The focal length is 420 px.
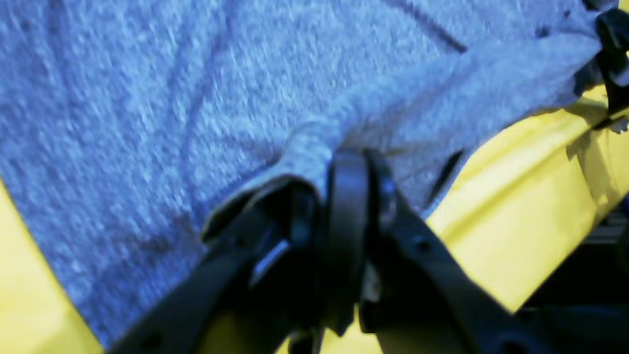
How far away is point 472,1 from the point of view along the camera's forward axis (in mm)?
356

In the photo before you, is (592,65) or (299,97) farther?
(592,65)

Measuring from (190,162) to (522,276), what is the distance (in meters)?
0.296

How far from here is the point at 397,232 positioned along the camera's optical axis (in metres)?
0.092

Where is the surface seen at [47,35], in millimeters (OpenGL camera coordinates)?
(-108, 57, -182)

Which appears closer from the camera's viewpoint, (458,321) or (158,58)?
(458,321)

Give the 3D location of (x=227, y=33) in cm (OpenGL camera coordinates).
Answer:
(-4.4, 7.3, -22.7)

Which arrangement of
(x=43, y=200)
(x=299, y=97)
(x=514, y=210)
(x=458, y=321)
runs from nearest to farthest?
1. (x=458, y=321)
2. (x=43, y=200)
3. (x=299, y=97)
4. (x=514, y=210)

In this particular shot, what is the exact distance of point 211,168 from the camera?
0.212 metres

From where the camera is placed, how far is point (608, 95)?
432mm

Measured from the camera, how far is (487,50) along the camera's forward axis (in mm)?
351

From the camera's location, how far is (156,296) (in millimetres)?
192

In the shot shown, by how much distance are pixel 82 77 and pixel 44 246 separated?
2.82 inches

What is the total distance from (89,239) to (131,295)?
30 millimetres

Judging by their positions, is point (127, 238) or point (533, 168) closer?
point (127, 238)

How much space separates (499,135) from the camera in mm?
359

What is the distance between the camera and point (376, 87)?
0.273 meters

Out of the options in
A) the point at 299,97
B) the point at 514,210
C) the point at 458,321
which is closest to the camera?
the point at 458,321

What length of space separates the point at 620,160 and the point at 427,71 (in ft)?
1.115

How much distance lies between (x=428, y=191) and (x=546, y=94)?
179 mm

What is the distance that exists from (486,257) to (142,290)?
256 mm

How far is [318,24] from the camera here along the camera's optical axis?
261mm

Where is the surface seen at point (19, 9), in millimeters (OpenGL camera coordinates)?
(-117, 66, -179)
